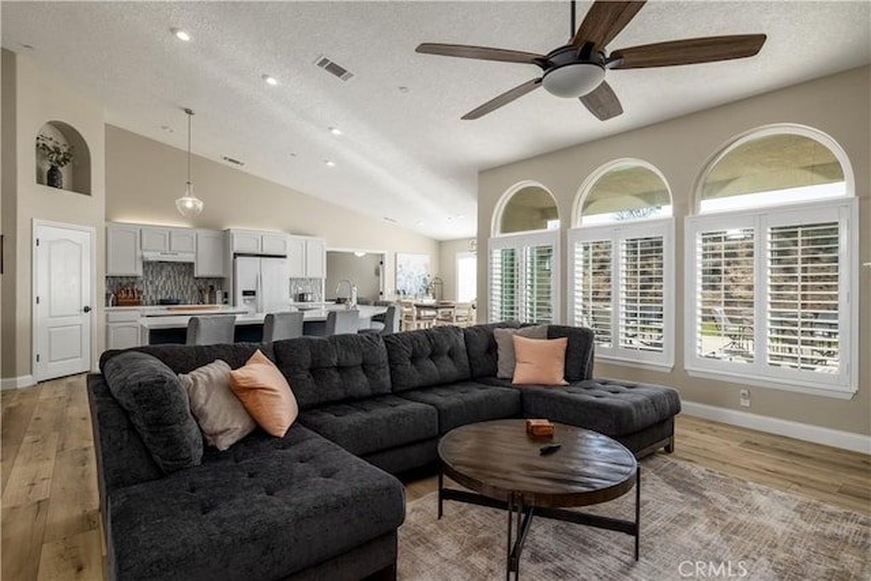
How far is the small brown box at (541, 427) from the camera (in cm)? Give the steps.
Edges: (525, 427), (554, 427)
True size ≈ 14.8 cm
Size in pixels = 554 - 525 = 29 px
Focal length ≈ 460 px
Distance = focal length * true size / size in pixels = 460 * 14.8 / 29 = 234.8 cm
